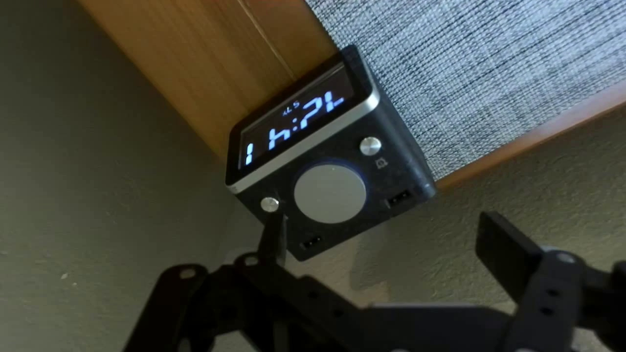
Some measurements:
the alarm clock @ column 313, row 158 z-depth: 7.5 in.
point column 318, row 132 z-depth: 7.3 in.
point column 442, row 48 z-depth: 8.5 in.
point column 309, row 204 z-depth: 7.9 in.
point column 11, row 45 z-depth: 15.8 in.
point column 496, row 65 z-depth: 8.7 in.
